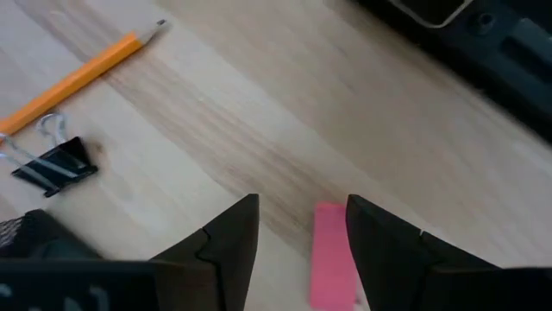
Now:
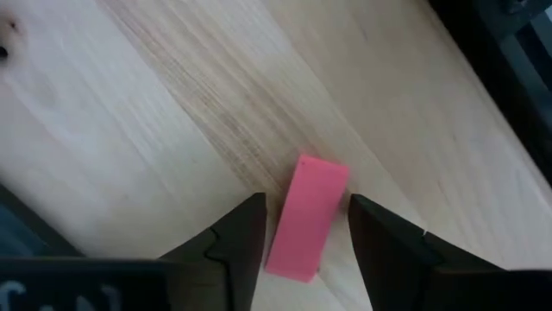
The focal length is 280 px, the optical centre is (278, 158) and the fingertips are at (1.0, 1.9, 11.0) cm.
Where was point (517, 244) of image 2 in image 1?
out of view
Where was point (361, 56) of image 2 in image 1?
[354, 108]
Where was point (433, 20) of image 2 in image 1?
[417, 61]
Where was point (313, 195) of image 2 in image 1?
[335, 235]
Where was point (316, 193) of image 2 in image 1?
[337, 233]
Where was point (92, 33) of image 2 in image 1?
[145, 140]
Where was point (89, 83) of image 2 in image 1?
[149, 176]
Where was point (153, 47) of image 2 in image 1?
[186, 139]
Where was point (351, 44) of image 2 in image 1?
[342, 100]
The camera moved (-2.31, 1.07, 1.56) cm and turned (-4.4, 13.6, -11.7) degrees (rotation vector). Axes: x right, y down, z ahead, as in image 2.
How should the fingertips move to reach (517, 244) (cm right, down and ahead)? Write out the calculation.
Match in image 1: out of view, so can't triangulate
Estimated depth ≈ 11.4 cm
Right of the camera ≈ 9.9 cm
Down from the camera ≈ 3.5 cm
From the fingertips = (right, down, depth) - fingertips = (9.9, 3.5, 11.4) - (1.0, 1.9, 11.0) = (8.9, 1.6, 0.4) cm
If I closed now, would that point be between the fingertips? no
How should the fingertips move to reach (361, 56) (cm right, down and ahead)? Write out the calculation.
Match in image 1: (354, 108)
Lens distortion: small
With the camera's turn undone = (354, 108) rotated by (4.4, -13.6, 11.7) degrees = (297, 97)
Parallax in x = 297 - 361 = -64 px
Pixels from centre = 297 - 278 = 19 px
Depth = (focal length * move right - pixels from centre * move ahead) / parallax = (280 * (-2.31) - 19 * 1.56) / (-64) = (-646.8 - 29.64) / (-64) = -676.44 / (-64) = 10.6 cm
Right of the camera = (x - centre x) * depth / focal length = (361 - 278) * 10.6 / 280 = 3.1 cm
Down from the camera = (y - centre y) * depth / focal length = (56 - 158) * 10.6 / 280 = -3.9 cm
From the fingertips = (right, down, depth) - fingertips = (3.1, -3.9, 10.6) - (1.0, 1.9, 11.0) = (2.1, -5.8, -0.4) cm
If I closed now, would that point be between the fingertips? no
